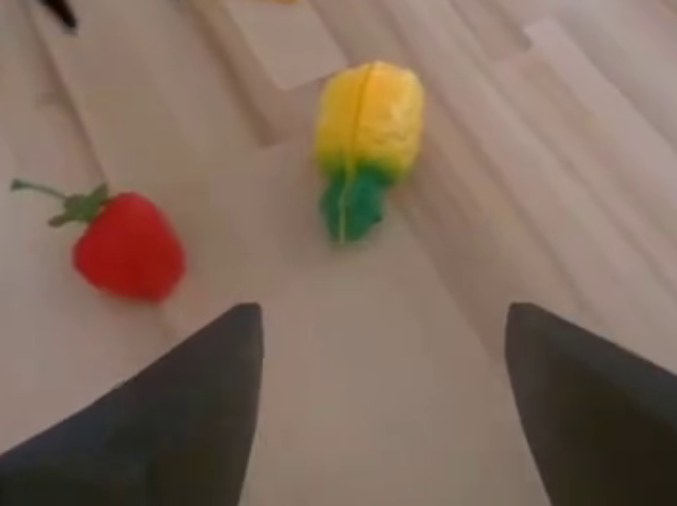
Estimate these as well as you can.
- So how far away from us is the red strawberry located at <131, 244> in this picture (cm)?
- 24 cm
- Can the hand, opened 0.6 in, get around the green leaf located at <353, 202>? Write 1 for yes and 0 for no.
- 0
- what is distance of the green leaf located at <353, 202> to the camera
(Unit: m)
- 0.26 m
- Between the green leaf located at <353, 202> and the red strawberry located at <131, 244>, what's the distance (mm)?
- 91 mm
